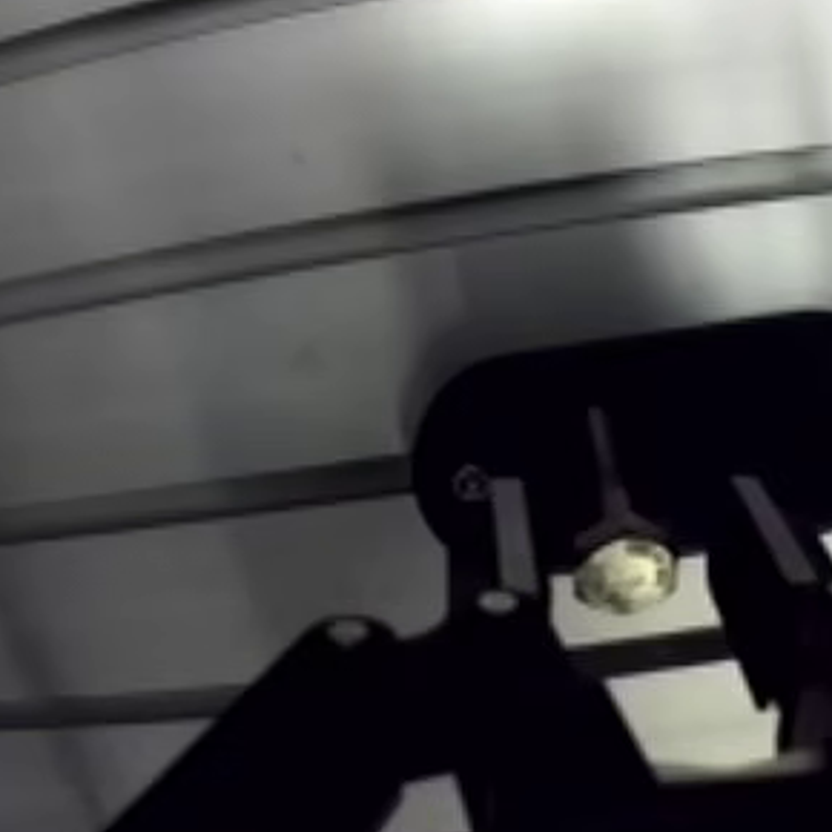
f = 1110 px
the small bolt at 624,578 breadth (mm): 17
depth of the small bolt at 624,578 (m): 0.18
